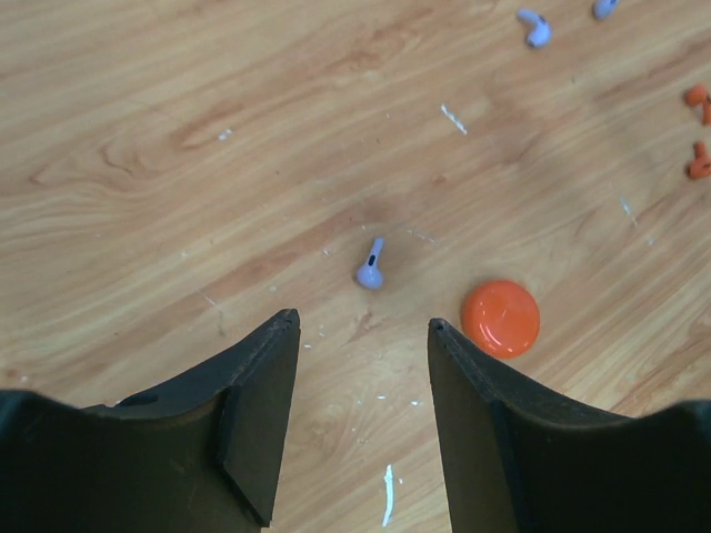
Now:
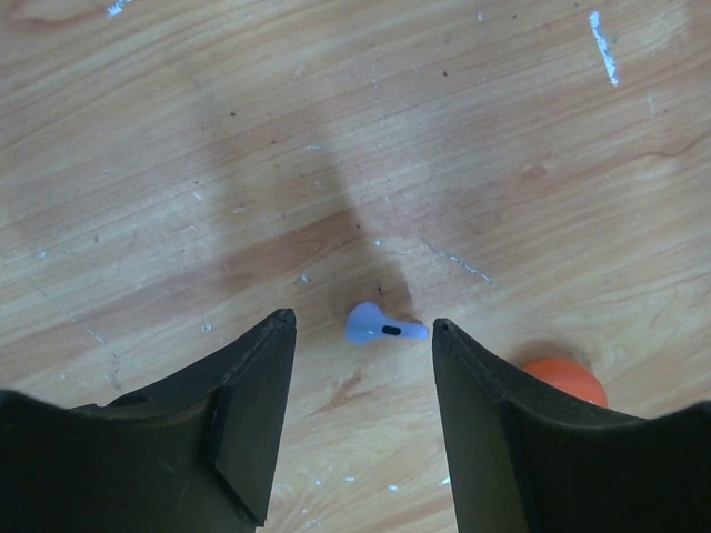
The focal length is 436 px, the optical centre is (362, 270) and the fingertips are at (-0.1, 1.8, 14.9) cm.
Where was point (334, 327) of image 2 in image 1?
[349, 280]
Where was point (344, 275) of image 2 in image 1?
[349, 248]
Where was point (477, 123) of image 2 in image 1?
[400, 160]
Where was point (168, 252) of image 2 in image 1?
[249, 245]
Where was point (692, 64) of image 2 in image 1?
[502, 119]
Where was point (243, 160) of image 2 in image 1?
[285, 193]
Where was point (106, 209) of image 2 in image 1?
[217, 226]
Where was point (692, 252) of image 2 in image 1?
[554, 211]
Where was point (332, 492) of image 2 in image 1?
[371, 410]
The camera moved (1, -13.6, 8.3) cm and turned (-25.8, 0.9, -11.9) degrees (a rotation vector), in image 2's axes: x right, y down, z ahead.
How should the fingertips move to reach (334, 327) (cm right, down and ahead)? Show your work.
Same point in image 1: (349, 280)
Lens distortion: small
Corrected for the turn = (349, 280) rotated by (25.8, -0.9, 11.9) degrees = (361, 69)
Parallax in y = 69 - 327 = -258 px
Pixels from centre = 69 - 270 = -201 px
Depth = (focal length * move down - pixels from centre * move ahead) / parallax = (436 * (-13.6) - (-201) * 8.3) / (-258) = (-5929.6 - (-1668.3)) / (-258) = -4261.3 / (-258) = 16.5 cm
Right of the camera = (x - centre x) * depth / focal length = (334 - 362) * 16.5 / 436 = -1.1 cm
Down from the camera = (y - centre y) * depth / focal length = (327 - 270) * 16.5 / 436 = 2.2 cm
From the fingertips = (right, down, depth) - fingertips = (-1.1, 2.2, 16.5) - (-0.1, 1.8, 14.9) = (-1.0, 0.4, 1.6) cm
Between the fingers? maybe
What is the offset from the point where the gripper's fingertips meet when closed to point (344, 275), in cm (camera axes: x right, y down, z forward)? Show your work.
Same point in image 1: (349, 248)
Lens distortion: small
Corrected for the turn = (349, 248) rotated by (25.8, -0.9, 11.9) degrees = (368, 29)
Parallax in y = 29 - 275 = -246 px
Pixels from centre = 29 - 270 = -241 px
Depth = (focal length * move down - pixels from centre * move ahead) / parallax = (436 * (-13.6) - (-241) * 8.3) / (-246) = (-5929.6 - (-2000.3)) / (-246) = -3929.3 / (-246) = 16.0 cm
Right of the camera = (x - centre x) * depth / focal length = (344 - 362) * 16.0 / 436 = -0.7 cm
Down from the camera = (y - centre y) * depth / focal length = (275 - 270) * 16.0 / 436 = 0.2 cm
From the fingertips = (right, down, depth) - fingertips = (-0.7, 0.2, 16.0) - (-0.1, 1.8, 14.9) = (-0.6, -1.6, 1.1) cm
Between the fingers? no
